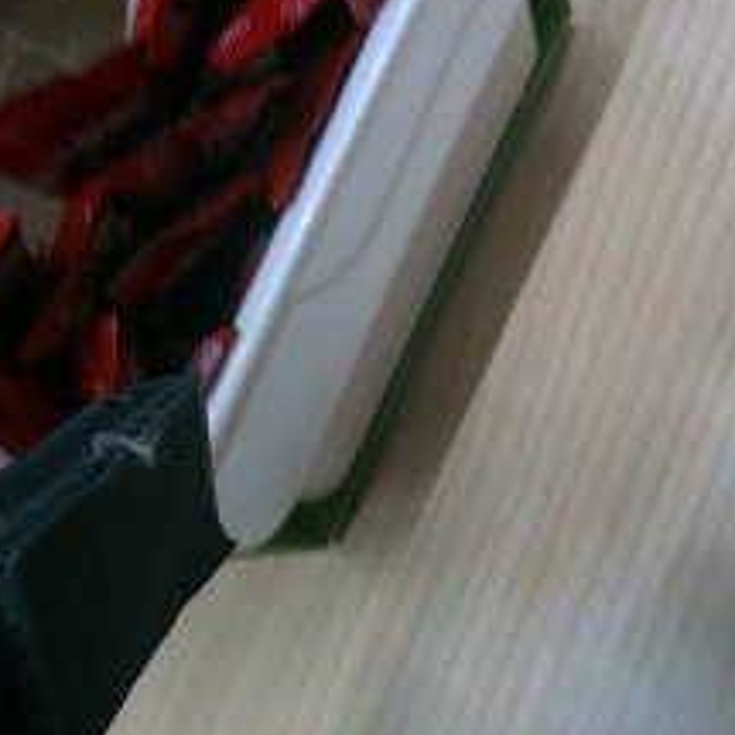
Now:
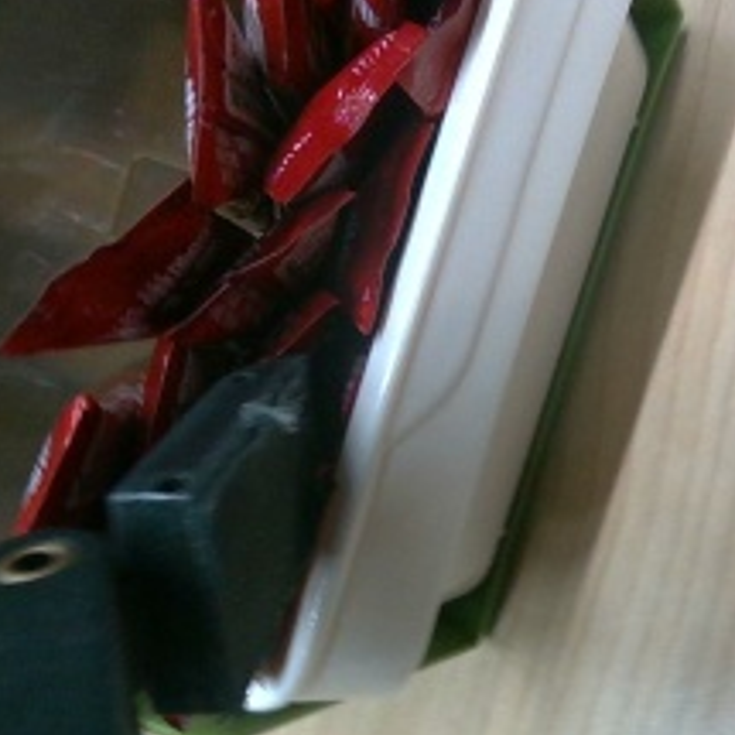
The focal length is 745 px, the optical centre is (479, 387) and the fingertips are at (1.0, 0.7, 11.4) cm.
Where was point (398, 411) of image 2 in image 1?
[298, 276]
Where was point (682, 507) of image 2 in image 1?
[525, 422]
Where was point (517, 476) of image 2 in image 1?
[383, 389]
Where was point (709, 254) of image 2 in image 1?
[572, 211]
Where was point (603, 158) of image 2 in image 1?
[492, 116]
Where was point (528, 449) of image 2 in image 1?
[397, 364]
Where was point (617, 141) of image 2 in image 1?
[505, 107]
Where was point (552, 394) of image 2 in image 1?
[424, 318]
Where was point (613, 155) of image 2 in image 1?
[500, 118]
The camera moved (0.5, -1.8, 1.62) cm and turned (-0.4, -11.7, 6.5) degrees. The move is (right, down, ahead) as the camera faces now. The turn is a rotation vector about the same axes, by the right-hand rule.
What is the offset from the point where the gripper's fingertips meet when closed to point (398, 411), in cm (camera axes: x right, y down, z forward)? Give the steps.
In image 1: (298, 276)
Lens distortion: small
Without the rotation = (298, 276) rotated by (0.4, 11.7, -6.5) degrees = (442, 286)
Shift in y = 286 - 411 = -125 px
Pixels from centre = 286 - 387 = -101 px
Depth = (focal length · move down - pixels from centre · move ahead) / shift = (745 · (-1.8) - (-101) · 1.62) / (-125) = (-1341 - (-163.62)) / (-125) = -1177.38 / (-125) = 9.4 cm
Right of the camera = (x - centre x) · depth / focal length = (398 - 479) · 9.4 / 745 = -1.0 cm
Down from the camera = (y - centre y) · depth / focal length = (411 - 387) · 9.4 / 745 = 0.3 cm
Offset = (right, down, depth) - fingertips = (-1.0, 0.3, 9.4) - (1.0, 0.7, 11.4) = (-2.0, -0.4, -2.0) cm
Between the fingers? yes
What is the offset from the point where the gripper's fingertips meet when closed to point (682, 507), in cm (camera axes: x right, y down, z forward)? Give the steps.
In image 1: (525, 422)
Lens distortion: small
Without the rotation = (525, 422) rotated by (0.4, 11.7, -6.5) degrees = (685, 403)
Shift in y = 403 - 507 = -104 px
Pixels from centre = 403 - 387 = 16 px
Depth = (focal length · move down - pixels from centre · move ahead) / shift = (745 · (-1.8) - 16 · 1.62) / (-104) = (-1341 - 25.92) / (-104) = -1366.92 / (-104) = 13.1 cm
Right of the camera = (x - centre x) · depth / focal length = (682 - 479) · 13.1 / 745 = 3.6 cm
Down from the camera = (y - centre y) · depth / focal length = (507 - 387) · 13.1 / 745 = 2.1 cm
Offset = (right, down, depth) - fingertips = (3.6, 2.1, 13.1) - (1.0, 0.7, 11.4) = (2.6, 1.4, 1.7) cm
Between the fingers? no
